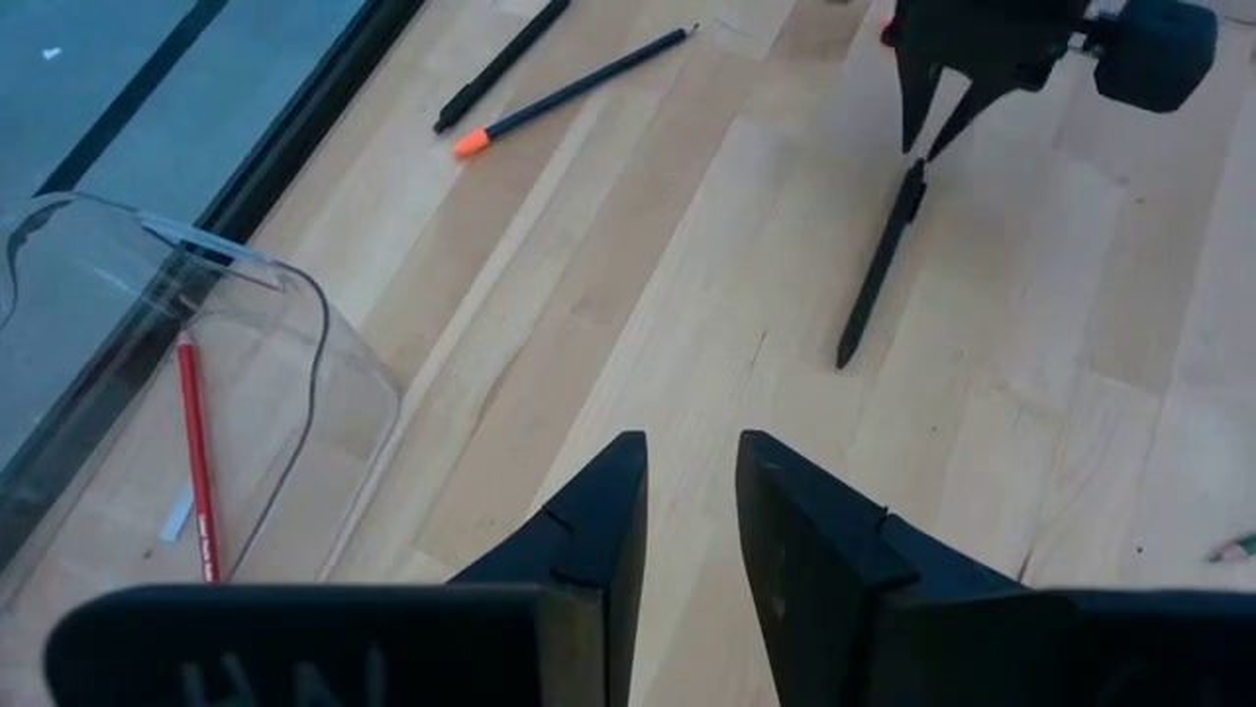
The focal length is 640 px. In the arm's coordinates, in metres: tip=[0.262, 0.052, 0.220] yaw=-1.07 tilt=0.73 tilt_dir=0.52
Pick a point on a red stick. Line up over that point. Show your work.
Red stick: at (195, 452)
Going straight down, the gripper lands at: (662, 566)
Gap right in the image ≈ -0.257 m
Gap up in the image ≈ 0.060 m
Image right, in the arm's axes = (cos(yaw), sin(yaw)) = (cos(-1.07), sin(-1.07)) = (0.480, -0.877)
Image up, in the arm's axes = (-sin(yaw), cos(yaw)) = (0.877, 0.480)
Move = gap right × image right + gap up × image up = -0.257 × (0.480, -0.877) + 0.060 × (0.877, 0.480) = (-0.071, 0.254) m
New position = tip + move = (0.262, 0.052) + (-0.071, 0.254) = (0.191, 0.306) m
Distance to move = √((-0.071)² + 0.254²) = 0.264 m
Lined up before moving (within 0.02 m)? 0.264 ≥ 0.02, so no
